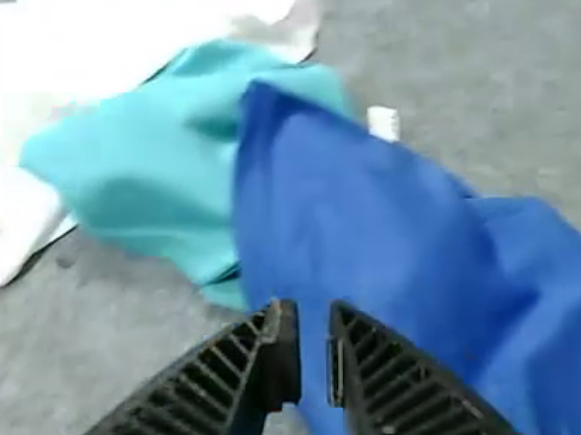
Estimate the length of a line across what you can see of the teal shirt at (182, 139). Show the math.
True span ≈ 12.5 cm
Opposite edges: (122, 247), (238, 42)
Apparent span = √((238 − 122)² + (247 − 42)²) = 236 px
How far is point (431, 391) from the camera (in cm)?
10.4
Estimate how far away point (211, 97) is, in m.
0.332
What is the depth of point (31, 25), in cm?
40.1
